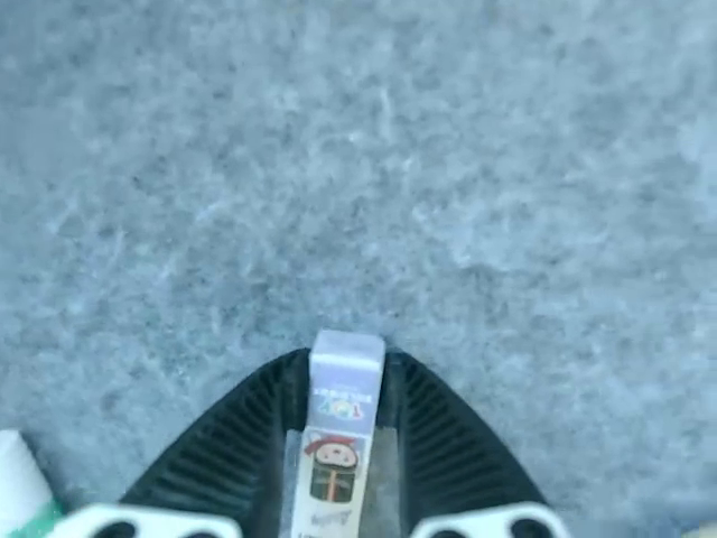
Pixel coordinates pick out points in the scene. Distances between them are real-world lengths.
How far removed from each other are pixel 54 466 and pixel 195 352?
0.202 feet

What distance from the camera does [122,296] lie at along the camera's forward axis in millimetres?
126

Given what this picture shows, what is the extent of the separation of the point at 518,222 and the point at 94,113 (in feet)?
0.318

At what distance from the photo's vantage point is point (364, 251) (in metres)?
0.115

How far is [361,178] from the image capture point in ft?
0.362

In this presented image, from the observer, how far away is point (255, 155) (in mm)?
112

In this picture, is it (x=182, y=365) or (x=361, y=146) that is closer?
(x=361, y=146)

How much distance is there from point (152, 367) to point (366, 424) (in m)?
0.060

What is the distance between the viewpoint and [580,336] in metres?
0.115

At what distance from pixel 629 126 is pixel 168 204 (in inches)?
3.96

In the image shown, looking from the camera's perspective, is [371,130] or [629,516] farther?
[629,516]

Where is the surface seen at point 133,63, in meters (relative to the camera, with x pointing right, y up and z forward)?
(-0.051, 0.044, 0.109)

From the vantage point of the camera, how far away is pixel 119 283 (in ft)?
0.410

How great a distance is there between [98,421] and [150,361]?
27 millimetres

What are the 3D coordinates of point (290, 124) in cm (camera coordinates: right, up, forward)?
(-1.7, 3.1, 10.9)

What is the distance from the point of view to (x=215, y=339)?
0.416 ft

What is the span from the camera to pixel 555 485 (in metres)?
0.129

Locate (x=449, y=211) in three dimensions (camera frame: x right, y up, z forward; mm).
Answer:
(17, 13, 110)

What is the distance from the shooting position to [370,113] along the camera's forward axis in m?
0.106
